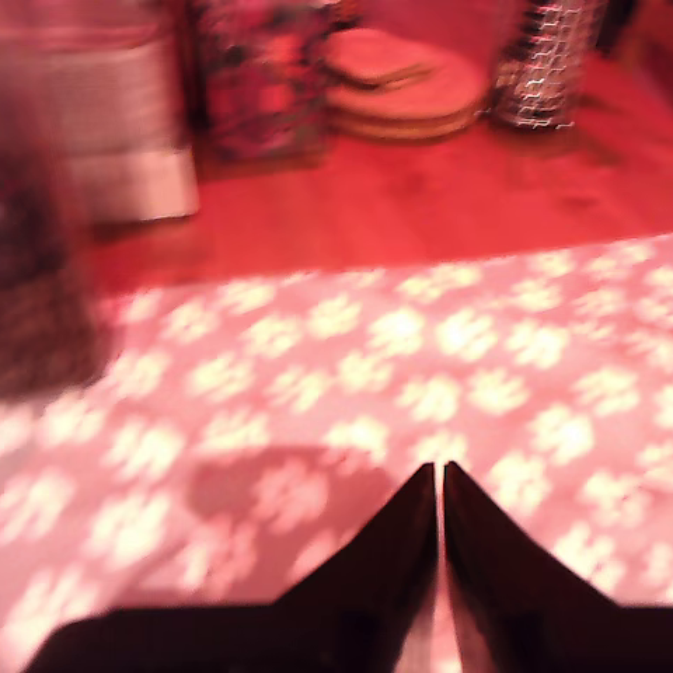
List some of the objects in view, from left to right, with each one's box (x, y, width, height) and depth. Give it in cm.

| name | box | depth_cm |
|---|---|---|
| patterned glass jar | [193, 0, 136, 158] | 48.7 |
| metal mesh cup | [491, 0, 116, 129] | 57.2 |

